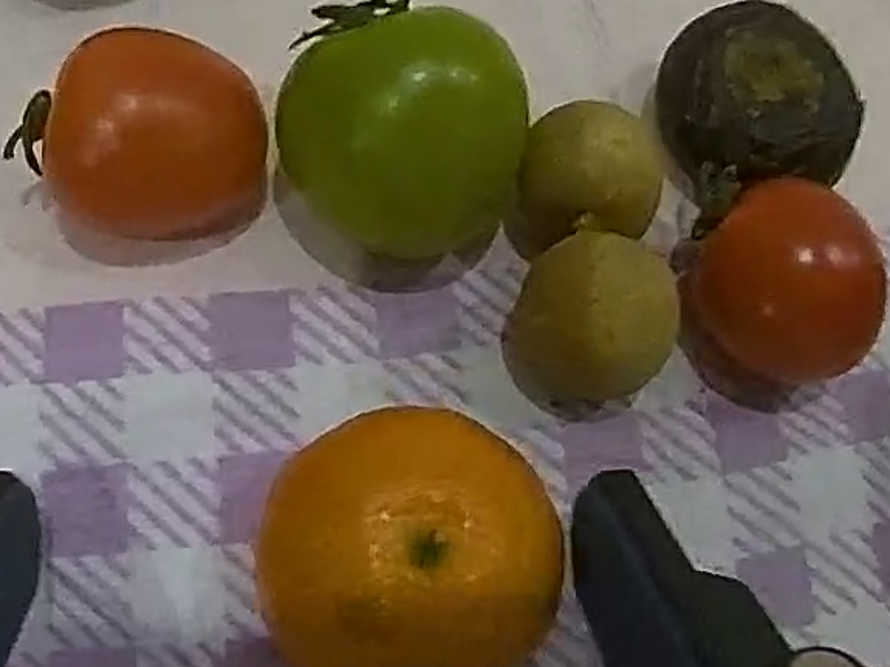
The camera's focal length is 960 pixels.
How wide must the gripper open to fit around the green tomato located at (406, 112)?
1.4 in
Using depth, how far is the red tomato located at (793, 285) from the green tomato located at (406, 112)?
2.4 in
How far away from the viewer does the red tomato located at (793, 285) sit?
4.9 in
